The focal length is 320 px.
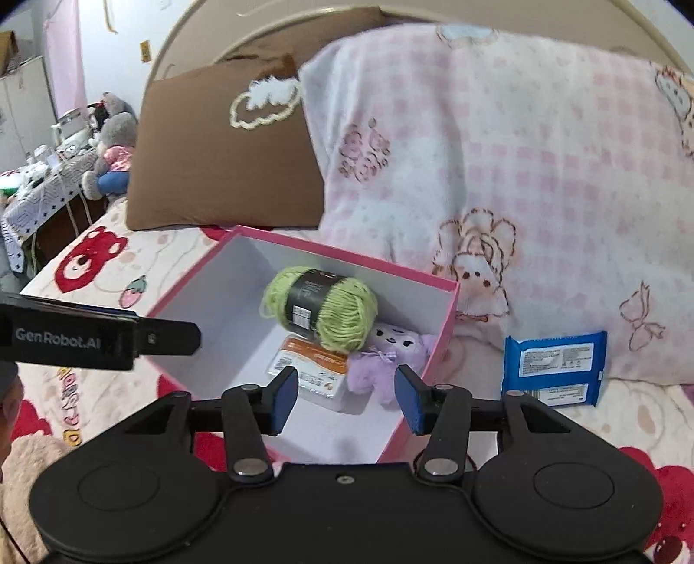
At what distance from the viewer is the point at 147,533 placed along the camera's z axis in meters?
0.034

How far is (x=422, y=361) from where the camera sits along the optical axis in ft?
1.076

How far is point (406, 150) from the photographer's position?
0.321 meters

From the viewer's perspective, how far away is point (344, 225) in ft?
1.244

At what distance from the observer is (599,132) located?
0.217 meters

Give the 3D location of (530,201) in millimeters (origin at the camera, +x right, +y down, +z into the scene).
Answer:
(190, -101, 282)

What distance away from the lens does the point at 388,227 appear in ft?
1.157

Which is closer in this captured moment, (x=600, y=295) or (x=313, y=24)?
(x=600, y=295)

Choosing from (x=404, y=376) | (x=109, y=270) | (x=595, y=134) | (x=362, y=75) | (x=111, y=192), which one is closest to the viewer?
(x=404, y=376)

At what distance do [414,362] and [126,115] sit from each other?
1.338 metres

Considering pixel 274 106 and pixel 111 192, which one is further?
pixel 111 192

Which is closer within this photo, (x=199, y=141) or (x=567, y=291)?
(x=567, y=291)

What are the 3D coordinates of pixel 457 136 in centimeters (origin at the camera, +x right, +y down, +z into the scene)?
(11.9, -17.5, 29.7)

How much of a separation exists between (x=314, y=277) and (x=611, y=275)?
12.55 inches

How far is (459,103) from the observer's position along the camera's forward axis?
284mm

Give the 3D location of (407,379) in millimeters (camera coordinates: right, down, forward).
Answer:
(23, 29, 117)

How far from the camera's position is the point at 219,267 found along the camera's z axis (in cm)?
39.0

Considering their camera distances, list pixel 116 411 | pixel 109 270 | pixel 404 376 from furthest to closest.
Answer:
pixel 109 270 → pixel 116 411 → pixel 404 376

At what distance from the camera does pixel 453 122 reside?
29.3 centimetres

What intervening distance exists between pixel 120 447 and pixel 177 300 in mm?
325

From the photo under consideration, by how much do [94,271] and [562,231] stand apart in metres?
0.844

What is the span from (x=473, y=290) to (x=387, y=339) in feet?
0.346
